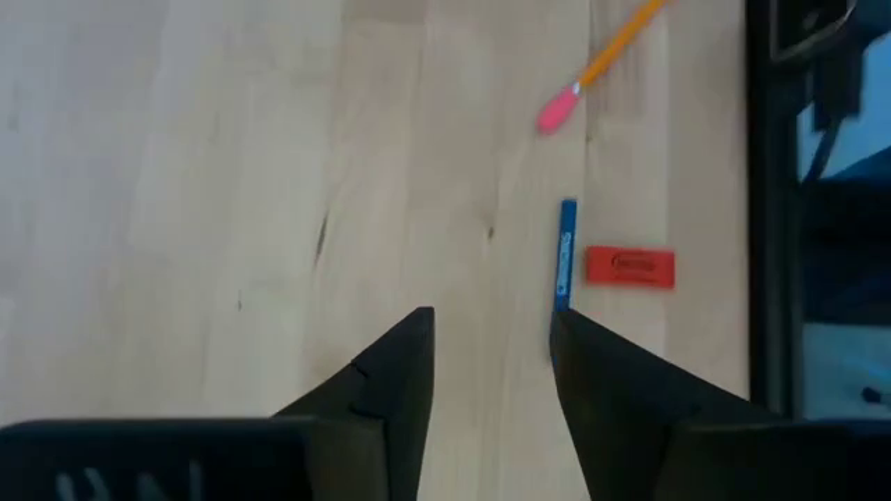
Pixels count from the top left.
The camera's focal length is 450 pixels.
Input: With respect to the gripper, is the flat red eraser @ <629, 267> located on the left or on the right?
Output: right
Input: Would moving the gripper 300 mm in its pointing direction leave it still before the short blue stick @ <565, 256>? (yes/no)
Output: No.
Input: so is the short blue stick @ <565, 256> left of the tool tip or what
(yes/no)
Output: No.
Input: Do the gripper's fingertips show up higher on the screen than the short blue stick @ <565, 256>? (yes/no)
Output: No.
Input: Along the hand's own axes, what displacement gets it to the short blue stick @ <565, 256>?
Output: Right: 51 mm / down: 27 mm / forward: 126 mm.
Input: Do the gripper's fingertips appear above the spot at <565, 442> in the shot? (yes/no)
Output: Yes.
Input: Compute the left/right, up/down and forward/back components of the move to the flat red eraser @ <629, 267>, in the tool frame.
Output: Right: 84 mm / down: 32 mm / forward: 124 mm.
